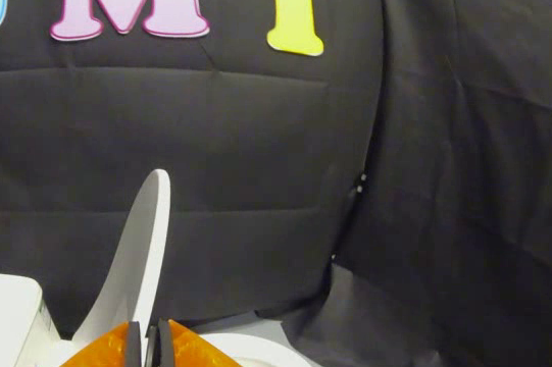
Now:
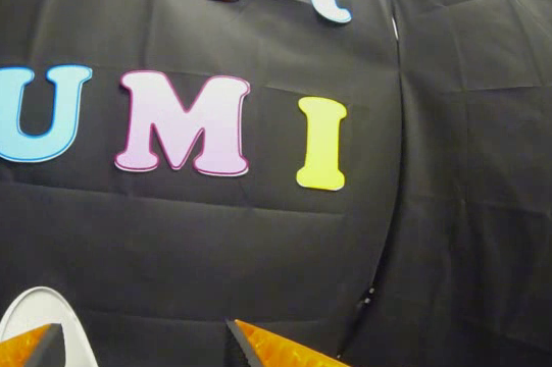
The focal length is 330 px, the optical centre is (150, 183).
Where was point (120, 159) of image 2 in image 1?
[57, 29]
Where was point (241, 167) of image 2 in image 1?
[200, 27]
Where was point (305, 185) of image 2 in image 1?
[278, 47]
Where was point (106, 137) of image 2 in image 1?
[39, 10]
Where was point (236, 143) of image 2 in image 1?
[192, 2]
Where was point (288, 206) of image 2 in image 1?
[261, 70]
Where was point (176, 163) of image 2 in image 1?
[122, 27]
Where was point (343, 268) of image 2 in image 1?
[329, 149]
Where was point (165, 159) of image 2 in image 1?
[110, 24]
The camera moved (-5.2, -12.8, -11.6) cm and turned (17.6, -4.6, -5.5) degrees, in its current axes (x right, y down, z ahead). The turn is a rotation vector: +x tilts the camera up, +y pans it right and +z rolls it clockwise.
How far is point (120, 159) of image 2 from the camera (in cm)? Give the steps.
Same point in image 1: (57, 29)
Lens distortion: too large to triangulate
Estimated depth ≈ 91.0 cm
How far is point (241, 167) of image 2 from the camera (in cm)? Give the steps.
Same point in image 1: (200, 27)
Lens distortion: too large to triangulate
Estimated depth ≈ 90.7 cm
